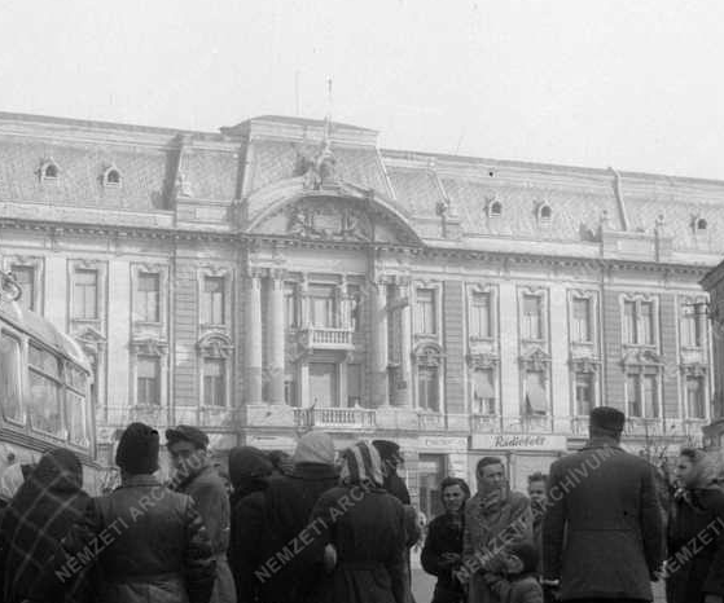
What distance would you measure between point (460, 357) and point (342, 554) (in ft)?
194

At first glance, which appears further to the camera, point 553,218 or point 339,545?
point 553,218

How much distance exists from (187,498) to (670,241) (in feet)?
217

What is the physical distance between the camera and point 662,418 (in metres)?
70.5

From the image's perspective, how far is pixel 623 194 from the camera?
72.5 meters

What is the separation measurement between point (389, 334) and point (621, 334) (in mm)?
11666

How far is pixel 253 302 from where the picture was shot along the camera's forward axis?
63.7 m

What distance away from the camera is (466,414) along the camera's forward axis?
6663 centimetres

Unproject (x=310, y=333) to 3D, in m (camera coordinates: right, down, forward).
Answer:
(-2.25, 1.38, 64.48)

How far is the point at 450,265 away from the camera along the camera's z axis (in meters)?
67.6

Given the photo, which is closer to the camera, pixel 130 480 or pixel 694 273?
pixel 130 480

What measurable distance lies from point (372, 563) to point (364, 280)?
57878 millimetres

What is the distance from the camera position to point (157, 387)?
2451 inches

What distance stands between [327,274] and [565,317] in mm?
11751

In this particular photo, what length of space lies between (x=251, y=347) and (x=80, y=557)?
184 feet

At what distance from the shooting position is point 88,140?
208 ft

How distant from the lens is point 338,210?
6556cm

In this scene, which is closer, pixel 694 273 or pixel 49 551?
pixel 49 551

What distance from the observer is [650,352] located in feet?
232

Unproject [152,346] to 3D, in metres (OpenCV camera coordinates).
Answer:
(-8.83, 1.88, 62.37)

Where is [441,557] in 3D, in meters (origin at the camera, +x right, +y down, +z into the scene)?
(0.55, 1.78, 10.33)
